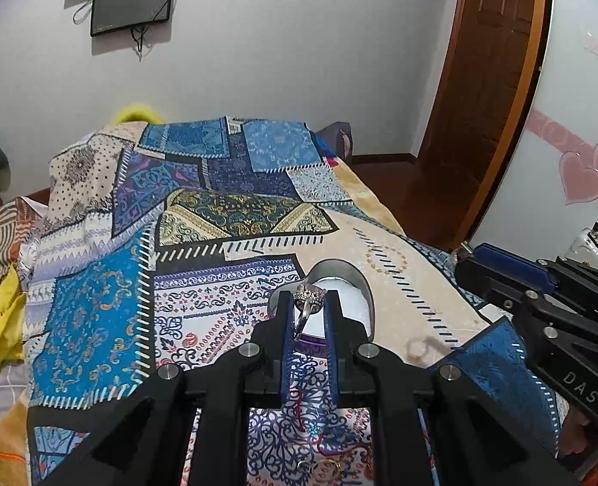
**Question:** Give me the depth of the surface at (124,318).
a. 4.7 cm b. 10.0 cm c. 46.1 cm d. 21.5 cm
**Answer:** d

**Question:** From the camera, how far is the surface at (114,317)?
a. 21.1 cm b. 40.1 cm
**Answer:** a

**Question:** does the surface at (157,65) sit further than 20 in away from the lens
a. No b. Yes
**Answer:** b

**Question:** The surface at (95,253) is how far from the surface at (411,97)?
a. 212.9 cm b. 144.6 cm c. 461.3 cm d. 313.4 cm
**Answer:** a

